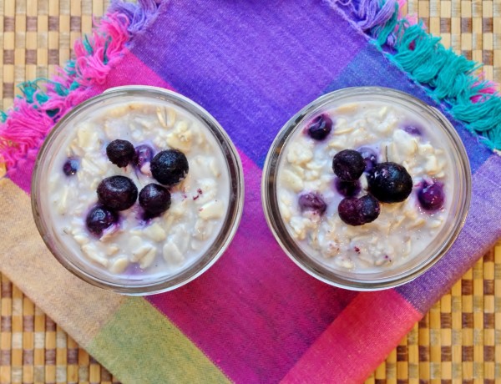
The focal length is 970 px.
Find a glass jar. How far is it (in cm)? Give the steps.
Position in the image: (137, 123)
Endpoints: (87, 281), (185, 98)
Size in the image = √((185 - 87)² + (281 - 98)²) = 208 px
Actual size ≈ 8.2 cm
Distance from the camera = focal length × actual size / size in the image = 970 × 8.2 / 208 = 38.2 cm
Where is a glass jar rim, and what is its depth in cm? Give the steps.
Position in the image: (226, 224)
Endpoints: (32, 209), (243, 177)
Size in the image = √((243 - 32)² + (209 - 177)²) = 213 px
Actual size ≈ 8.4 cm
Distance from the camera = focal length × actual size / size in the image = 970 × 8.4 / 213 = 38.3 cm
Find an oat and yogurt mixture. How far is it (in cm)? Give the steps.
Position in the image: (139, 189)
Endpoints: (48, 194), (229, 184)
Size in the image = √((229 - 48)² + (194 - 184)²) = 181 px
Actual size ≈ 7.0 cm
Distance from the camera = focal length × actual size / size in the image = 970 × 7.0 / 181 = 37.5 cm
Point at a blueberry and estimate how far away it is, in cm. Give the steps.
Position in the image: (389, 182)
Endpoints: (368, 173), (411, 191)
Size in the image = √((411 - 368)² + (191 - 173)²) = 47 px
Actual size ≈ 1.7 cm
Distance from the camera = focal length × actual size / size in the image = 970 × 1.7 / 47 = 35.1 cm
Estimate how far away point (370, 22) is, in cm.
41.0
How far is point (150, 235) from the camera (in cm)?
37.4
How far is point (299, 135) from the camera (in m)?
0.38
